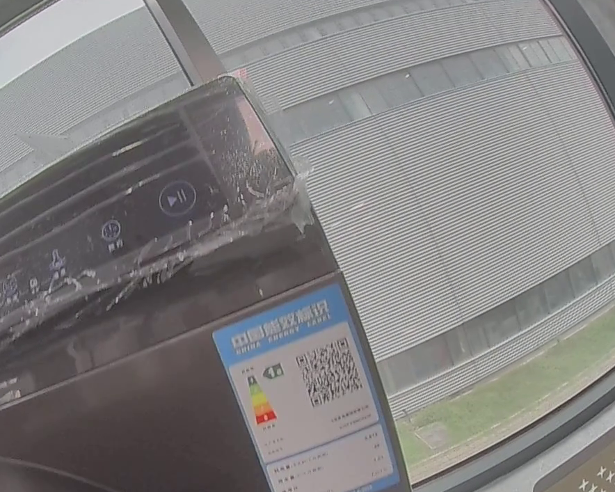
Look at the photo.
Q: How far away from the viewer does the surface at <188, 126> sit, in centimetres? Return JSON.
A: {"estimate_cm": 18.0}
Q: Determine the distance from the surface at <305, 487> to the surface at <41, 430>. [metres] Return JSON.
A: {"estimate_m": 0.149}
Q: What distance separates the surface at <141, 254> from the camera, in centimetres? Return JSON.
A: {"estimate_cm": 15.7}
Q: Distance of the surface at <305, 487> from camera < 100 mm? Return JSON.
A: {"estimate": false}
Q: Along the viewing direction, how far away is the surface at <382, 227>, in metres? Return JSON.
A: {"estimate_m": 1.018}
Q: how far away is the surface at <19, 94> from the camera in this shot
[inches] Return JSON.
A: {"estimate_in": 37.0}
